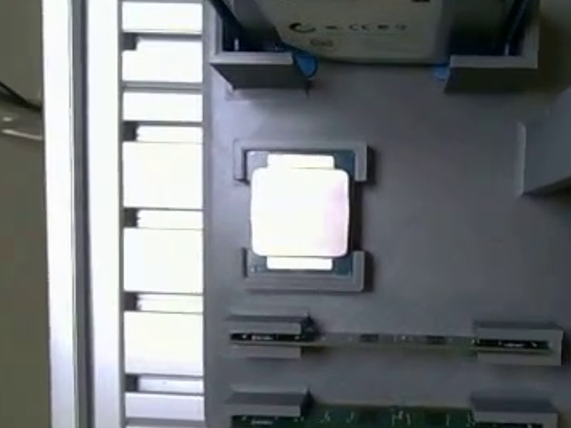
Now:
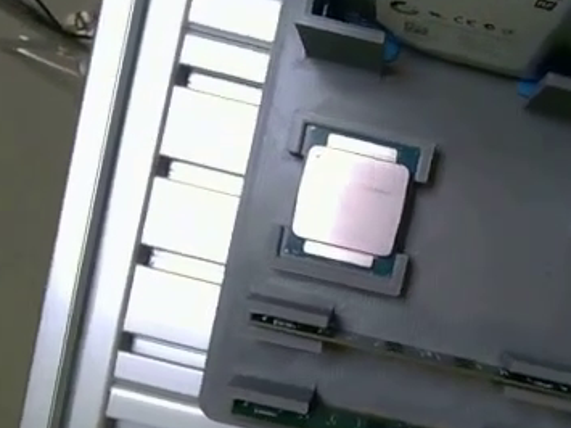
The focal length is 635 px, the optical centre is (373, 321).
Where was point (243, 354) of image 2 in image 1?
[235, 373]
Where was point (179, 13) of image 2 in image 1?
[114, 75]
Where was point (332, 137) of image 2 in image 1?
[271, 158]
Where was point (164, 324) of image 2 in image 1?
[163, 360]
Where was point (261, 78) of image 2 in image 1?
[199, 117]
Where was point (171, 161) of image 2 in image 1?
[136, 211]
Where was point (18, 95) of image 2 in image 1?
[14, 173]
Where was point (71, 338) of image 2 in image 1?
[82, 390]
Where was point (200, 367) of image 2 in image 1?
[201, 393]
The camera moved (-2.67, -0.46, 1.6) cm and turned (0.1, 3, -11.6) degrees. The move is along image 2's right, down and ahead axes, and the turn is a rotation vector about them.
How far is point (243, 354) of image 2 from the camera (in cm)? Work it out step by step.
Same point in image 1: (235, 373)
Lens distortion: small
Without the rotation = (235, 373) rotated by (-0.1, -3, 11.6) degrees = (192, 342)
Disparity in x = 192 - 243 = -51 px
Pixels from centre = 192 - 373 = -181 px
Depth = (focal length · move right - pixels from centre · move ahead) / disparity = (635 · (-2.67) - (-181) · 1.6) / (-51) = (-1695.45 - (-289.6)) / (-51) = -1405.85 / (-51) = 27.6 cm
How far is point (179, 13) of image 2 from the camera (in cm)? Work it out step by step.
Same point in image 1: (114, 75)
Lens distortion: small
Without the rotation = (114, 75) rotated by (-0.1, -3, 11.6) degrees = (131, 20)
Disparity in x = 131 - 179 = -48 px
Pixels from centre = 131 - 373 = -242 px
Depth = (focal length · move right - pixels from centre · move ahead) / disparity = (635 · (-2.67) - (-242) · 1.6) / (-48) = (-1695.45 - (-387.2)) / (-48) = -1308.25 / (-48) = 27.3 cm
